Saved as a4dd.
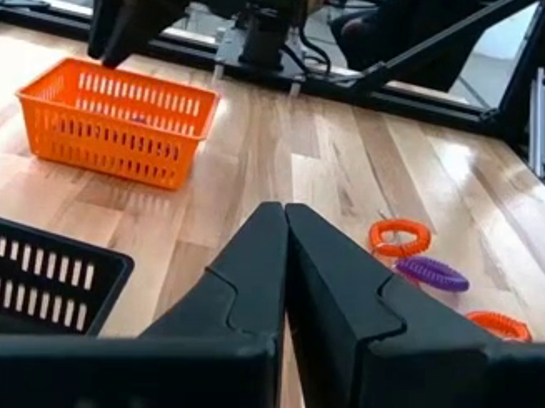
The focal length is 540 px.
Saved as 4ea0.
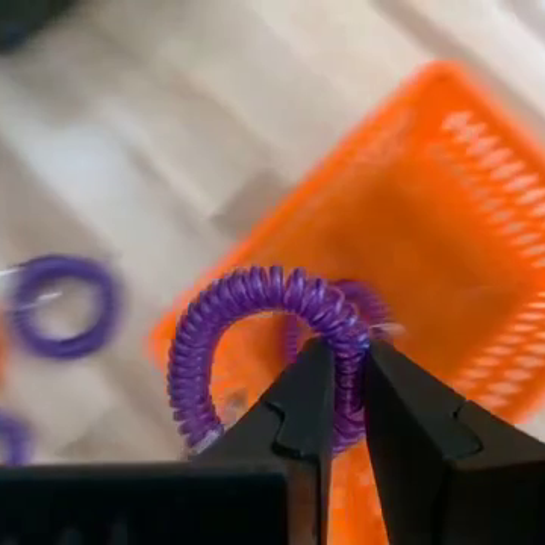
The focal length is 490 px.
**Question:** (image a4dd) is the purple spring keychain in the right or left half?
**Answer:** right

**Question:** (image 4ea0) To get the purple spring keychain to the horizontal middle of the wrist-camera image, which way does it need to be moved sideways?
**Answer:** right

